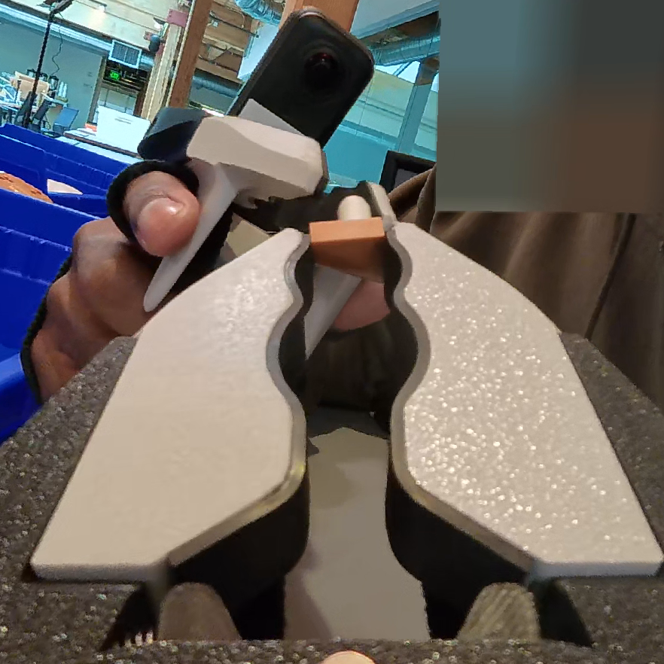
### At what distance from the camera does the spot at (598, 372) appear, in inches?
~3.4 inches

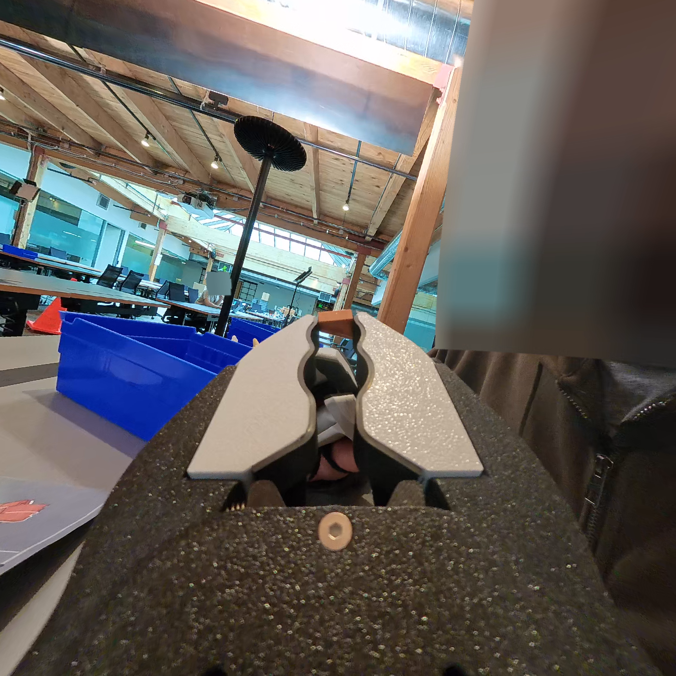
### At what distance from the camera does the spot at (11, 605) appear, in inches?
~5.6 inches

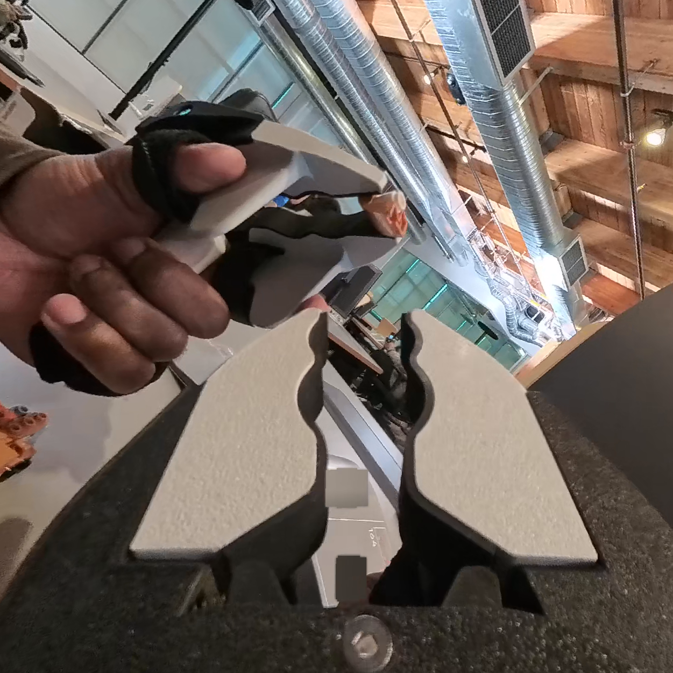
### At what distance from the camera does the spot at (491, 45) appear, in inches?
~100.8 inches

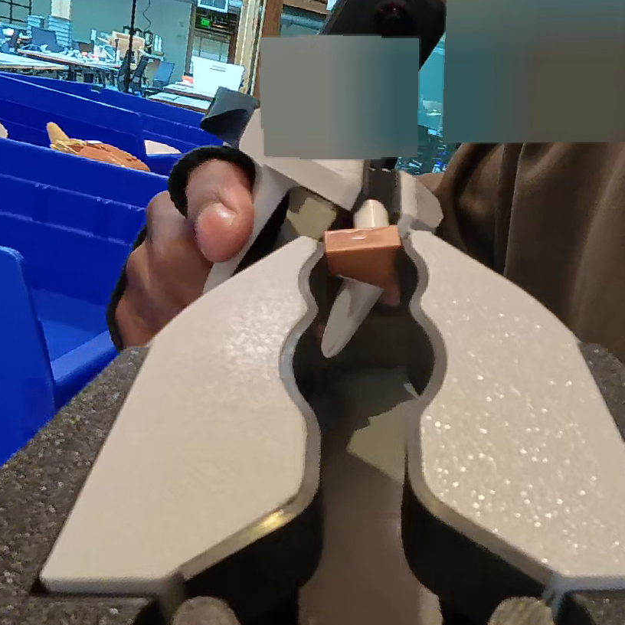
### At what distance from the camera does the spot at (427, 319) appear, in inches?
~3.9 inches

